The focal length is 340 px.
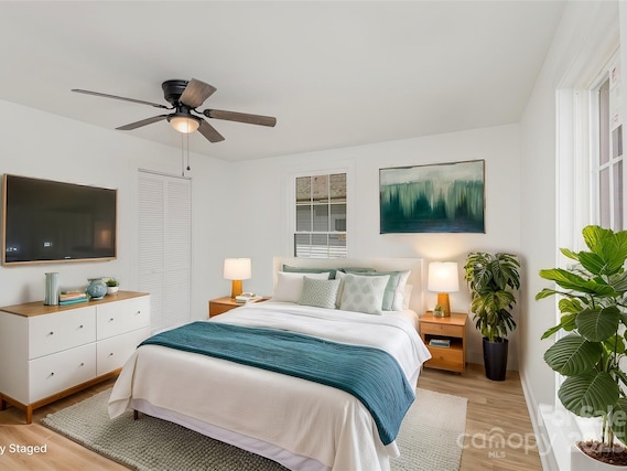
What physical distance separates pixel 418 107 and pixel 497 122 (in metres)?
1.08

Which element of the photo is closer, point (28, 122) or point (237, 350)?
point (237, 350)

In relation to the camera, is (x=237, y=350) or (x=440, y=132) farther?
(x=440, y=132)

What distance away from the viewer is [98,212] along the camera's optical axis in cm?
350

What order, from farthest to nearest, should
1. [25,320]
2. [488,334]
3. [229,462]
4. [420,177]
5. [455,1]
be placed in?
[420,177]
[488,334]
[25,320]
[229,462]
[455,1]

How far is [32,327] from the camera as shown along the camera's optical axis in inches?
101

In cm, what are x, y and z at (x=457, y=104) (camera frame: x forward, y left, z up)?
(312, -129, 117)

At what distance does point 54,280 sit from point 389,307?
10.4 ft

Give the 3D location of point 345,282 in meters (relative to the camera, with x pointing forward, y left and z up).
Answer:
(3.68, -0.34, -0.51)

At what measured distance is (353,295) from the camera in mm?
3506

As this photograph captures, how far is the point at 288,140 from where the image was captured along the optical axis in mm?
4146

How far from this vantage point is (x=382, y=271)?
160 inches

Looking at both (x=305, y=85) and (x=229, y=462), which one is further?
(x=305, y=85)

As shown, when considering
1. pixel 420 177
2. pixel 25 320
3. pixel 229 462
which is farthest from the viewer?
pixel 420 177

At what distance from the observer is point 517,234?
371 centimetres

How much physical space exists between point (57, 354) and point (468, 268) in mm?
3864

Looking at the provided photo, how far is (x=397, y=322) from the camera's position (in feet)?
10.0

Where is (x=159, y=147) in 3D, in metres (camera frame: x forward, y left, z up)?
(4.17, 1.93, 1.10)

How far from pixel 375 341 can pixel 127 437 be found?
1.88m

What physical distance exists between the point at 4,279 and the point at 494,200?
188 inches

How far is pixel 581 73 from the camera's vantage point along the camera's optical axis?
1782 mm

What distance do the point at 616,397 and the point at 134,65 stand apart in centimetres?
289

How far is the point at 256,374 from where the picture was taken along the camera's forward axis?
2053 mm
